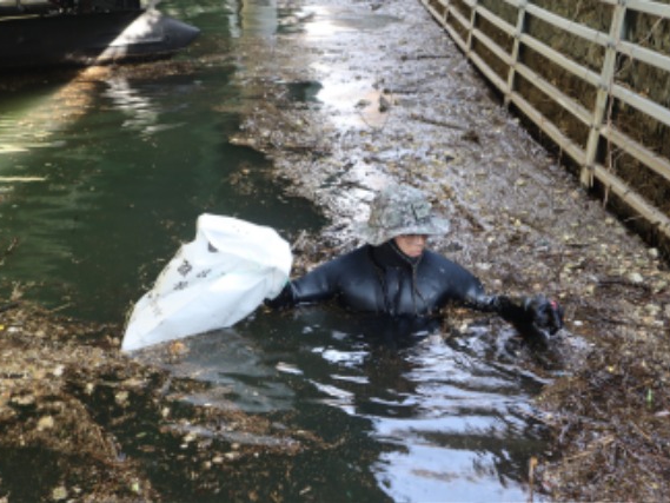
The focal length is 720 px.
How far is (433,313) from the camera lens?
468cm

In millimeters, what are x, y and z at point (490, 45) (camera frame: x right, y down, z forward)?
(2339, -3102, 10901)

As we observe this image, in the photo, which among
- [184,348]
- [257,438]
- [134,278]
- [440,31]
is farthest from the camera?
[440,31]

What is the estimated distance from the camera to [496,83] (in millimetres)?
10165

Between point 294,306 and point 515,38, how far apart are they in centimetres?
596

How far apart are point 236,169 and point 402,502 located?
199 inches

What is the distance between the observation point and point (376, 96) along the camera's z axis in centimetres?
1078

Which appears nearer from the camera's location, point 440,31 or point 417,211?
point 417,211

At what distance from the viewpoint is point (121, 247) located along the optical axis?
5.93 m

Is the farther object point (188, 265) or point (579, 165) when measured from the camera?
point (579, 165)

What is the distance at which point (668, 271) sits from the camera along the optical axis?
5320 mm

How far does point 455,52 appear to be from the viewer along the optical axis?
45.0 ft

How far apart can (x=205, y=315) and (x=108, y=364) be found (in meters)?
0.63

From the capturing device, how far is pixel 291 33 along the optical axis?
53.9 feet

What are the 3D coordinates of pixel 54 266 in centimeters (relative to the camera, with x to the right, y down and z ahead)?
(-219, 12, 561)

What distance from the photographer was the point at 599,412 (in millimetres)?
3821

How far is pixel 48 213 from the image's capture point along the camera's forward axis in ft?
21.7

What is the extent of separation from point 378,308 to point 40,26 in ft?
35.2

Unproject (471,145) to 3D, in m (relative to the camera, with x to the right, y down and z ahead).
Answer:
(1.57, -1.22, 8.33)

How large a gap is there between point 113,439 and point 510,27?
25.7 feet

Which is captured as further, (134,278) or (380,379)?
(134,278)

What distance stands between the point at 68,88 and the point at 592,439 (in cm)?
1040

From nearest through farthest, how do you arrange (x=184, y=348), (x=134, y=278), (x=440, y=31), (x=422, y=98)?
(x=184, y=348)
(x=134, y=278)
(x=422, y=98)
(x=440, y=31)
